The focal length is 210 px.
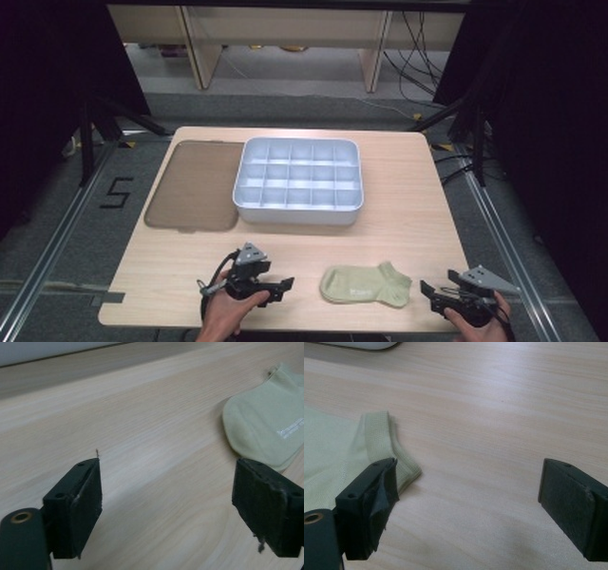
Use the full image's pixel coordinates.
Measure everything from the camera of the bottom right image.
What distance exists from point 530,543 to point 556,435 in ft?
0.294

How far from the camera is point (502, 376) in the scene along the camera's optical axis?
0.705 ft

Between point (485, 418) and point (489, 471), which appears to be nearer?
point (489, 471)

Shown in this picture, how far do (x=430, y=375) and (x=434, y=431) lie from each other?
0.268 ft

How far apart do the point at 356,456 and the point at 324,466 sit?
0.026m

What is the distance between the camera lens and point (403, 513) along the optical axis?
136 millimetres

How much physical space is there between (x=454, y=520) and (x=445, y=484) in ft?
0.085

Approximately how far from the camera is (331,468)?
6.23 inches

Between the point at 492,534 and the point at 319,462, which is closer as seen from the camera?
the point at 492,534

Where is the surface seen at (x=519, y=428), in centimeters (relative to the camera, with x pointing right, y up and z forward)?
(5.2, 2.3, 17.4)

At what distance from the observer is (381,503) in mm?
77

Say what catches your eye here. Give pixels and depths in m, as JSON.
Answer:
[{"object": "sock", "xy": [310, 456], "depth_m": 0.167}]

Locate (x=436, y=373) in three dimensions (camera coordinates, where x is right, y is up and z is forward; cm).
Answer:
(-2.1, 9.1, 22.5)

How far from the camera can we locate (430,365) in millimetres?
234

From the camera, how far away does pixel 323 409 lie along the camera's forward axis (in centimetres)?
20.1

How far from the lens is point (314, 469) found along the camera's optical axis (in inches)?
6.25

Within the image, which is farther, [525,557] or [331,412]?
[331,412]

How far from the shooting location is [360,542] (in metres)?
0.065
